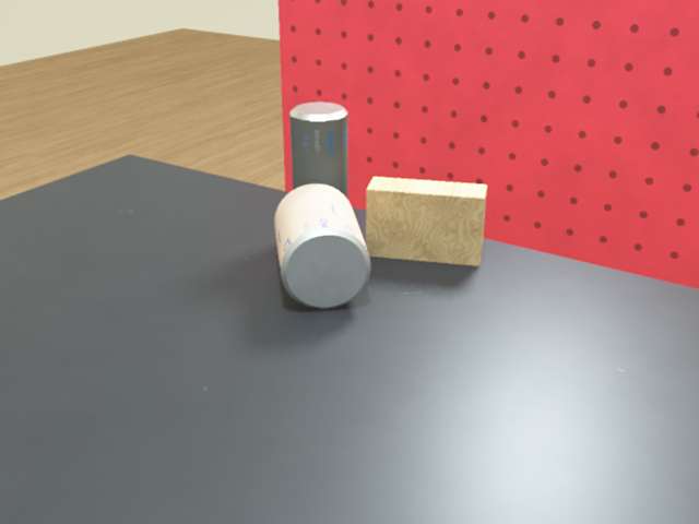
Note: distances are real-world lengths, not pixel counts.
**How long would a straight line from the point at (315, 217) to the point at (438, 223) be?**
Approx. 13.3 cm.

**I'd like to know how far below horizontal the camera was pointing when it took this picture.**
Approx. 26°.

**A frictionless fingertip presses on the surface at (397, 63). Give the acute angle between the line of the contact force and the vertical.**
Approx. 90°.

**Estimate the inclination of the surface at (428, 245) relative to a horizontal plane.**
Approx. 90°.

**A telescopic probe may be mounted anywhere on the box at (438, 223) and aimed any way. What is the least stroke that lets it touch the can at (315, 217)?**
Approx. 1.1 cm.

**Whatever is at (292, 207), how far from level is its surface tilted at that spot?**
Approx. 38°.

